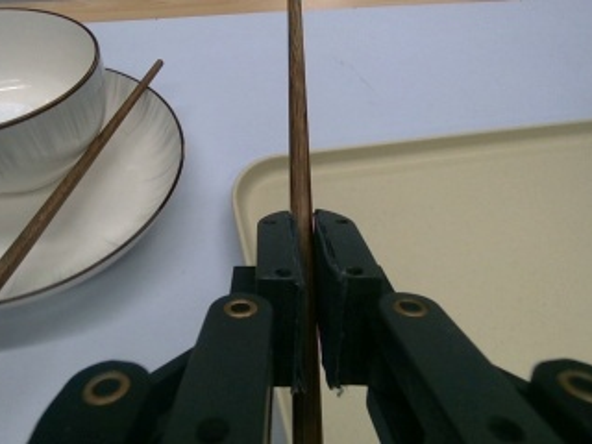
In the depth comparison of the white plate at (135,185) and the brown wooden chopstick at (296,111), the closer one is the brown wooden chopstick.
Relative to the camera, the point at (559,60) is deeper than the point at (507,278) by 16.6 centimeters.
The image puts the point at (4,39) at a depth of 21.6 centimeters.
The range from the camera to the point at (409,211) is 25.0 centimeters.
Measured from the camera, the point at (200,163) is 25.7 centimeters away.
